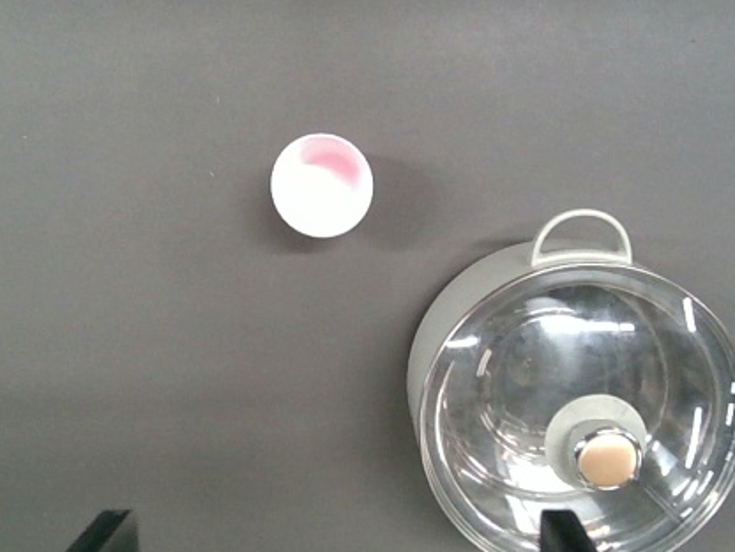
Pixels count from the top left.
1. Compute the depth of pixel (x=129, y=344) in camera coordinates.
It's about 24.3 inches away.
2. Please tell me the depth of pixel (x=444, y=18) as seen from the camera.
Around 22.6 inches.
3. Does the camera see pixel (x=75, y=7) from a shorter distance than pixel (x=449, y=476)?
Nope
4. Estimate how far from the lens pixel (x=124, y=338) is.
The camera is 24.3 inches from pixel (x=124, y=338).
5. distance camera pixel (x=129, y=506)
25.2 inches from the camera.
6. How far does pixel (x=179, y=211) lie from the point of view of this shot?
Looks like 23.7 inches.
